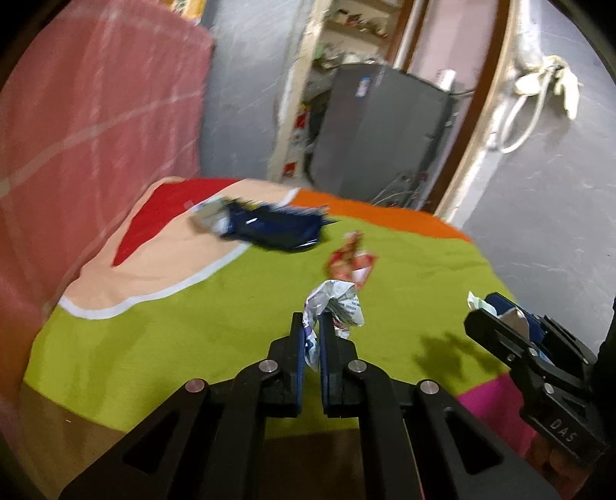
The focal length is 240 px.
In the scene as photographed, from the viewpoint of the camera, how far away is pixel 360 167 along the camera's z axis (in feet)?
3.497

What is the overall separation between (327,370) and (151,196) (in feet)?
0.871

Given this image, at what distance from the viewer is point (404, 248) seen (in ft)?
0.867

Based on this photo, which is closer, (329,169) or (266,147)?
(266,147)

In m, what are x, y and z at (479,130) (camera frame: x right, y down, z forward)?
(0.658, -0.498, 0.633)

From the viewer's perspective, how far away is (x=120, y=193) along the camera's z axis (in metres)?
0.188

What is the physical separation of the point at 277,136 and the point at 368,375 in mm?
638

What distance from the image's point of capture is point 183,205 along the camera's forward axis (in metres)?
0.212

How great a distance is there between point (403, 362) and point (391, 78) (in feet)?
3.614

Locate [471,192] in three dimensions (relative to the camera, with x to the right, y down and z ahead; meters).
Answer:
(0.680, -0.278, 0.791)

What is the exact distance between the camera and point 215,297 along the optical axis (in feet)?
0.486

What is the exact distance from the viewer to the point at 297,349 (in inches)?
3.48

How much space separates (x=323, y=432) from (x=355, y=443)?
0.020 m

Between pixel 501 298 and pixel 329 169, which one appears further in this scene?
pixel 329 169

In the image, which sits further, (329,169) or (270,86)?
(329,169)

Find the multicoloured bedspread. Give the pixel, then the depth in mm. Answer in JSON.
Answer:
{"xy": [193, 339], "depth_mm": 117}

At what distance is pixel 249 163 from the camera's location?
0.613 meters

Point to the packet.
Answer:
(481, 304)

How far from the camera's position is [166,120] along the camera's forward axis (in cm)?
25.9
